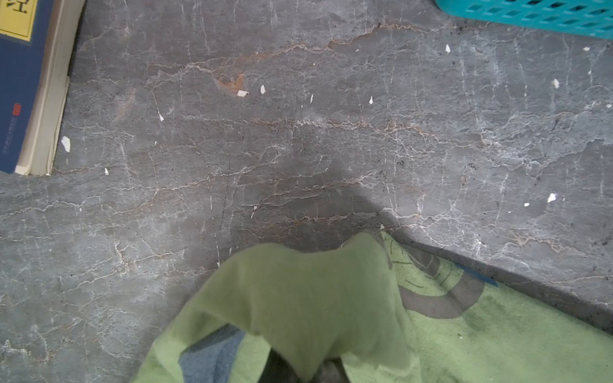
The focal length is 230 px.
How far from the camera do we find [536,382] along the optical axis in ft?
0.498

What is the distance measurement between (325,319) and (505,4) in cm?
17.0

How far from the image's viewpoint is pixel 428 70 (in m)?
0.151

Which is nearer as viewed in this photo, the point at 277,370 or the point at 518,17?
the point at 277,370

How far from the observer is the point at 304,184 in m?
0.158

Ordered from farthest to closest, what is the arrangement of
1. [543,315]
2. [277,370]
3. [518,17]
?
1. [543,315]
2. [518,17]
3. [277,370]

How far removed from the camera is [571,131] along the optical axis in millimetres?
151

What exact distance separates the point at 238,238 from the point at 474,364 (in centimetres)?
17.2

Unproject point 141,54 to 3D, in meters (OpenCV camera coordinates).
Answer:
(-0.113, -0.088, 0.157)

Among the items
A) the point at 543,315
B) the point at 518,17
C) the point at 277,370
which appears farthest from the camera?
the point at 543,315

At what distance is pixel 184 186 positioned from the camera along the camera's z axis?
6.36 inches

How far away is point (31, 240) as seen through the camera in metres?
0.168

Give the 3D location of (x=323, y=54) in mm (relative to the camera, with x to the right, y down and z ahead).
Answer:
(11, -85, 153)

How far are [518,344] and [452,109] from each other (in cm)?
14.8

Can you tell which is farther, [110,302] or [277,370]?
[110,302]

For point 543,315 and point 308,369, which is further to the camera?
point 543,315

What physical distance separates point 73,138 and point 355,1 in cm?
21.2

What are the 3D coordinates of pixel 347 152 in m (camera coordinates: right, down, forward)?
(0.027, -0.025, 0.156)

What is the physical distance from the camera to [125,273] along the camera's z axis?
167 mm

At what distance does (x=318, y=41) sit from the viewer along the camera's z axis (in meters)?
0.152

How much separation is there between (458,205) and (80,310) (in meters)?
0.275

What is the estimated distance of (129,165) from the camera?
162mm

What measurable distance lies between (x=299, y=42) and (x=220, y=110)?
68 mm
